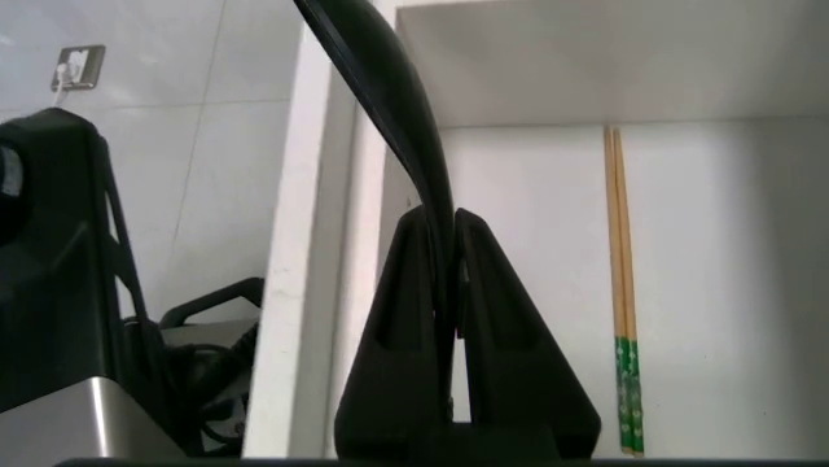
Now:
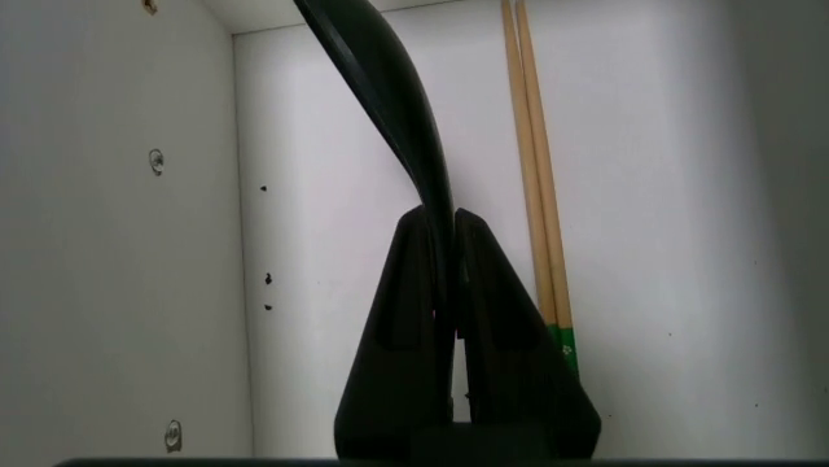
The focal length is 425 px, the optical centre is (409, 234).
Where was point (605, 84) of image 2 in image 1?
[671, 189]
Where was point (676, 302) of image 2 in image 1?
[711, 338]
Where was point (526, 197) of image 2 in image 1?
[611, 255]
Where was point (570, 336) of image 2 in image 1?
[635, 349]
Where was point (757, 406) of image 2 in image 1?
[766, 416]
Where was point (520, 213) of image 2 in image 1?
[606, 265]
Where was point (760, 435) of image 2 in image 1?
[767, 436]
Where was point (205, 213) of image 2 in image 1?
hidden
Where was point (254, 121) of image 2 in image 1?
hidden
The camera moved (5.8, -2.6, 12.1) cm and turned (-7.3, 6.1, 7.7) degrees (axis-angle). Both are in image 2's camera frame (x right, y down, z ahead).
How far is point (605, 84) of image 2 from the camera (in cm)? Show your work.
In image 1: (671, 189)
Lens distortion: small
With the camera's turn undone = (671, 189) rotated by (7.3, -6.1, -7.7) degrees = (607, 106)
Disparity in y = 106 - 84 = 22 px
Pixels from centre = 106 - 234 = -128 px
Depth = (focal length · move down - pixels from centre · move ahead) / disparity = (425 · (-2.6) - (-128) · 12.1) / 22 = (-1105 - (-1548.8)) / 22 = 443.8 / 22 = 20.2 cm
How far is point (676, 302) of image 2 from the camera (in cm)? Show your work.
In image 1: (711, 338)
Lens distortion: small
With the camera's turn undone = (711, 338) rotated by (7.3, -6.1, -7.7) degrees = (650, 242)
Disparity in y = 242 - 302 = -60 px
Pixels from centre = 242 - 234 = 8 px
Depth = (focal length · move down - pixels from centre · move ahead) / disparity = (425 · (-2.6) - 8 · 12.1) / (-60) = (-1105 - 96.8) / (-60) = -1201.8 / (-60) = 20.0 cm
